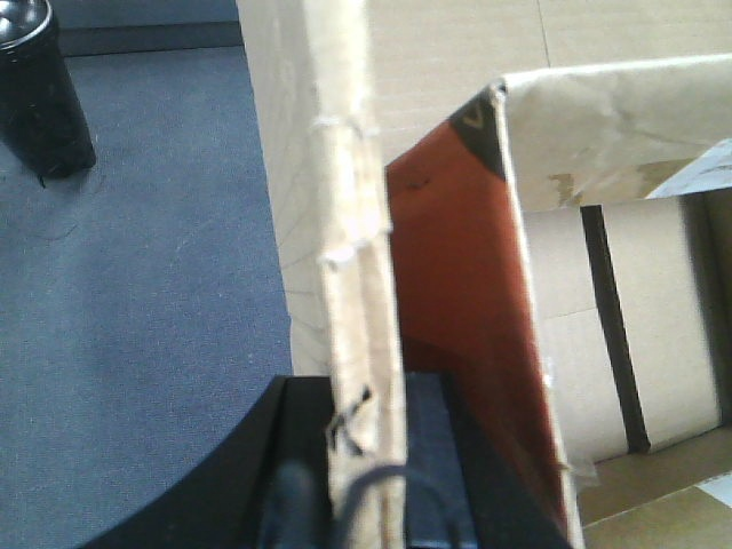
What is the true 3D distance from point (53,247) to point (117,275) in millimeters? Answer in a sentence.
Answer:
The actual distance between point (53,247) and point (117,275) is close to 66 mm.
what depth is point (111,134) at
(in millimeters) Answer in a sentence.
Answer:
Point (111,134) is at a depth of 632 mm.
For the log: distance between point (191,112) and point (233,479) in millimeters? Answer in a sentence.
Answer:
The segment joining point (191,112) and point (233,479) has a length of 654 mm.
Please tell me whether point (53,247) or point (233,479) is farther from the camera. Answer in a sentence.
Answer:
From the camera's viewpoint, the farther of point (53,247) and point (233,479) is point (53,247).
Find the depth of point (275,531). (in millimeters) Answer in a sentence.
Answer:
In this image, the depth of point (275,531) is roughly 74 mm.
How far away from the viewer does point (188,57) sit in millimeters? Answer in a sentence.
Answer:
Point (188,57) has a depth from the camera of 718 mm.
What's the range from the camera to point (117,275) in millimeters? Answer in a sentence.
Answer:
The distance between the lens and point (117,275) is 555 mm.
how far is point (275,531) from point (111,134) in real life
(in millimeters) Answer in a sentence.
Answer:
Point (275,531) lies at a distance from point (111,134) of about 636 mm.
